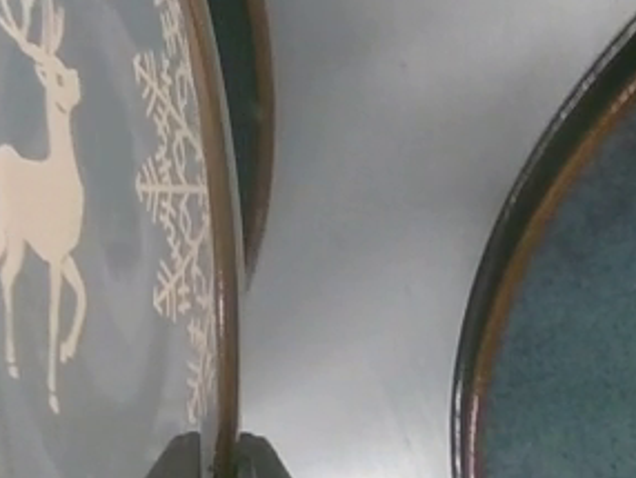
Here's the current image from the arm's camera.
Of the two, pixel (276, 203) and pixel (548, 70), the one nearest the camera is pixel (548, 70).
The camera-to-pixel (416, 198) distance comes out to 20 centimeters.
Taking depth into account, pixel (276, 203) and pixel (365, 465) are 7 centimeters apart.
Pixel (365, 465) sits 23 centimeters from the camera.
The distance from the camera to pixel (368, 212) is 21 centimeters.
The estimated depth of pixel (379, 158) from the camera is 21 centimeters.
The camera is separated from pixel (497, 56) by 19 centimeters.
